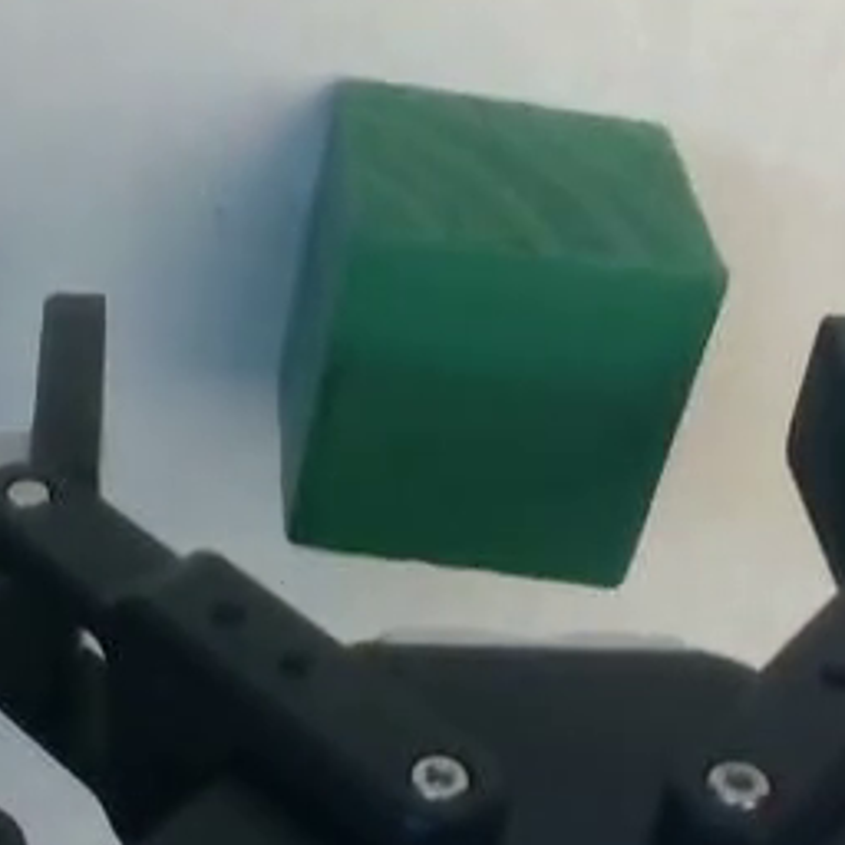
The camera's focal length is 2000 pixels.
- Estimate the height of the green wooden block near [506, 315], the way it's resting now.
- 1.9 inches.
